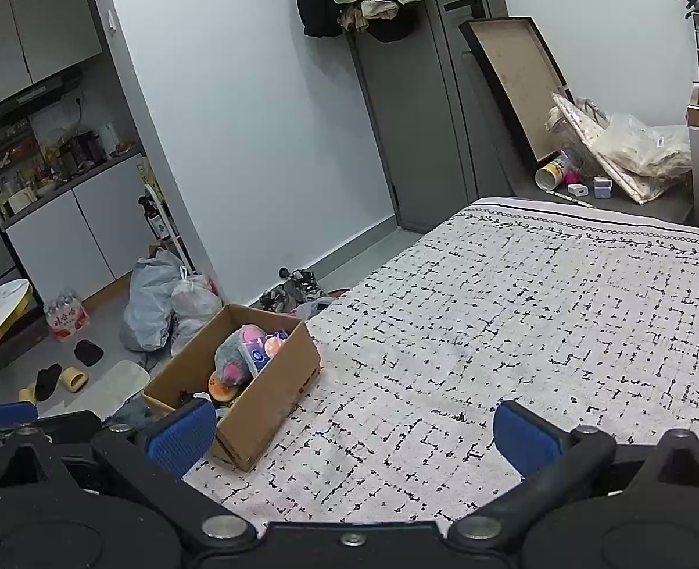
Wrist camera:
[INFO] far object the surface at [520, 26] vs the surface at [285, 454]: surface at [520, 26]
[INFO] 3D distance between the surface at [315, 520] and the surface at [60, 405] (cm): 169.7
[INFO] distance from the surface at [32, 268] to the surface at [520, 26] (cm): 269.3
